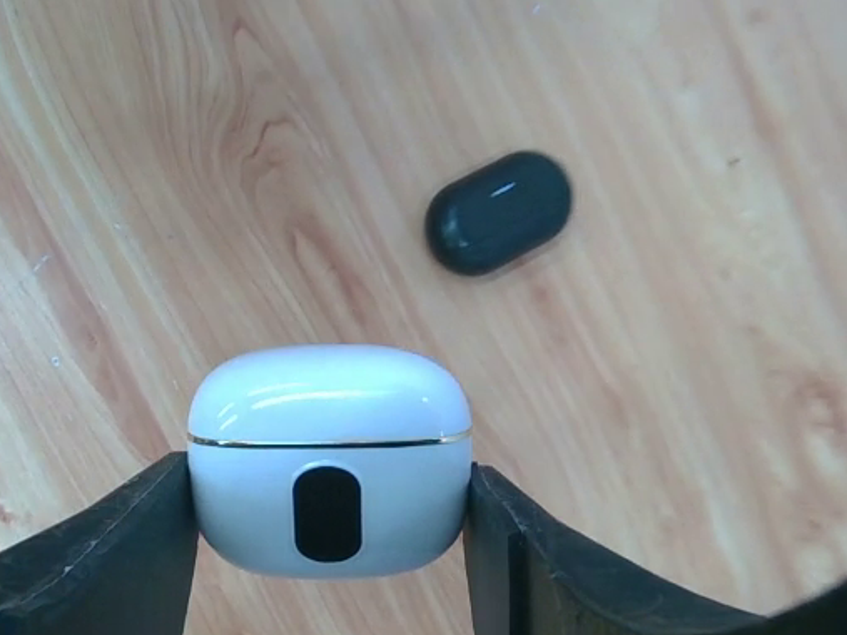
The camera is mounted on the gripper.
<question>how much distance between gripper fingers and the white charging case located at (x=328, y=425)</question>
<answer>27 mm</answer>
